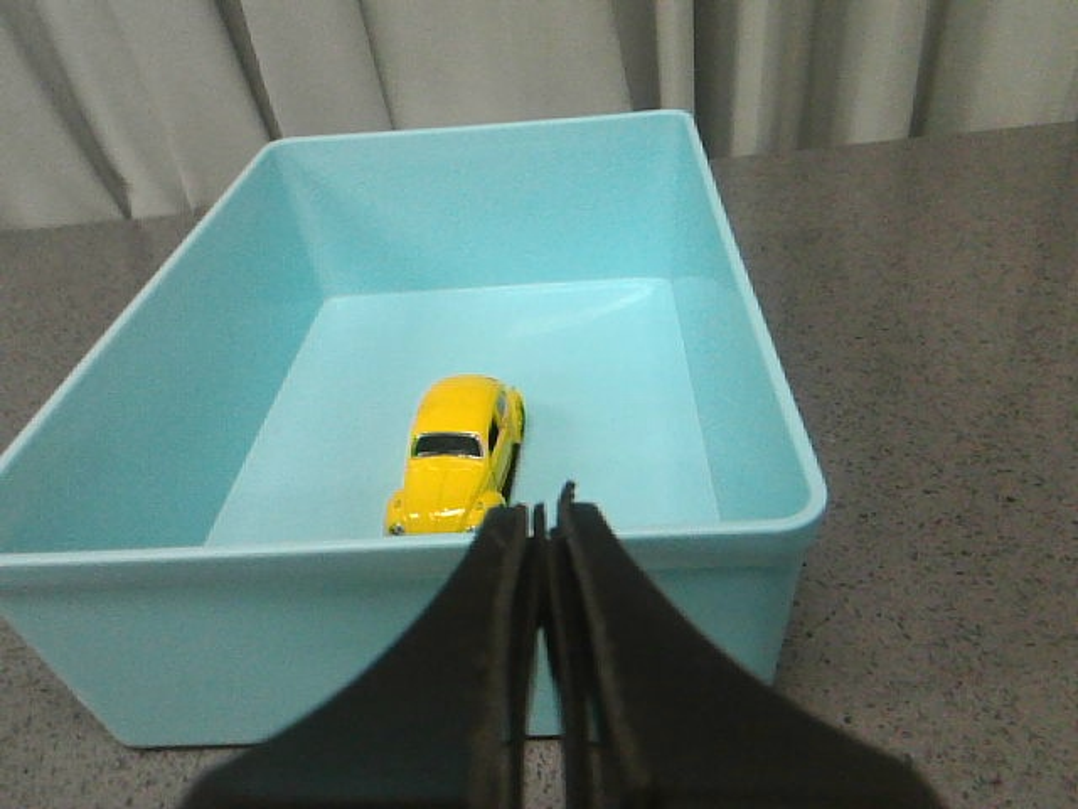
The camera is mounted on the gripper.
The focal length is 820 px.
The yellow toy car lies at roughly 33.9 centimeters from the camera.
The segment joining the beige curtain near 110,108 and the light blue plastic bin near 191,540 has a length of 43.2 centimeters.
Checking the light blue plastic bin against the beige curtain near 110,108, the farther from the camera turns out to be the beige curtain.
